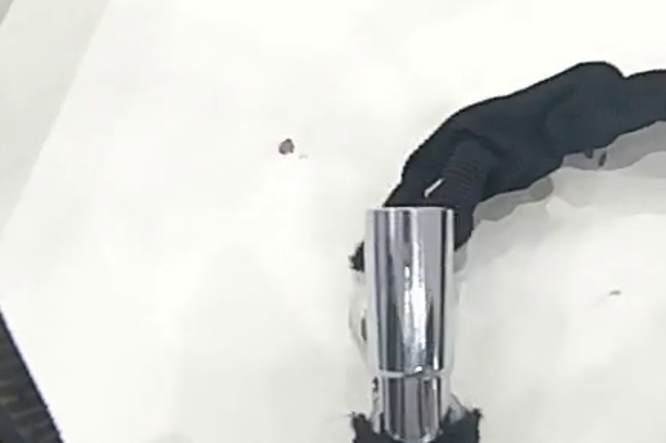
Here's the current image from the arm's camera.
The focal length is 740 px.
The chrome cylinder is roughly 18 mm across.
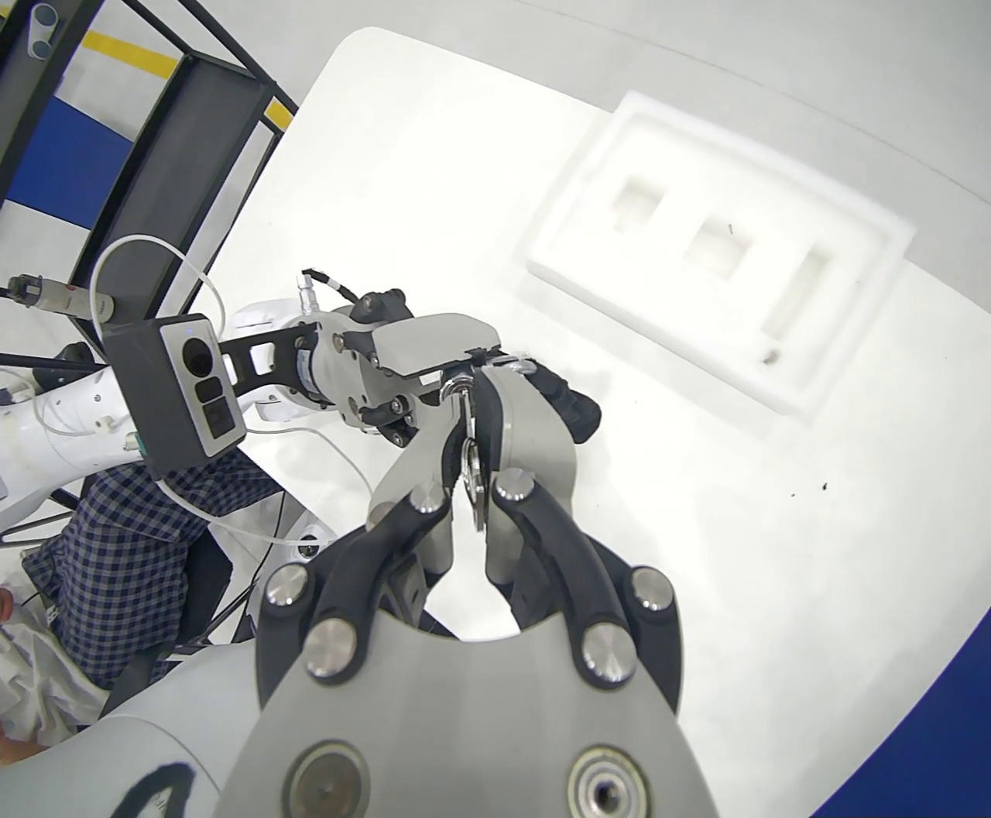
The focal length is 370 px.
The white foam tray is roughly 209 mm across.
